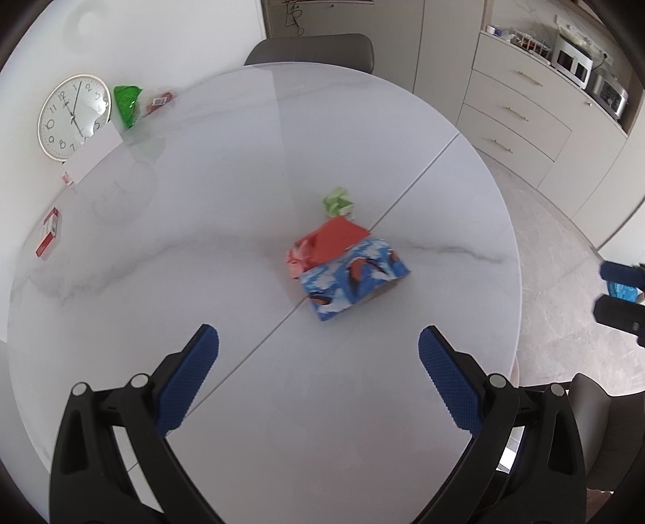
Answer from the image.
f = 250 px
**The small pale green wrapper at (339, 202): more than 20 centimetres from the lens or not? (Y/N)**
Y

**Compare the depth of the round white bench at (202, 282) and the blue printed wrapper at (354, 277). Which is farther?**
the round white bench

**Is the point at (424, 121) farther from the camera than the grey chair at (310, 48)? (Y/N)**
N

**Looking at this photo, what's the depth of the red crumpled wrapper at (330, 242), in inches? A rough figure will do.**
9 inches

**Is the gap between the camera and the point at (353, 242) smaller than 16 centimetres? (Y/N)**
N

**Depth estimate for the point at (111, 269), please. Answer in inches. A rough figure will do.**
11 inches

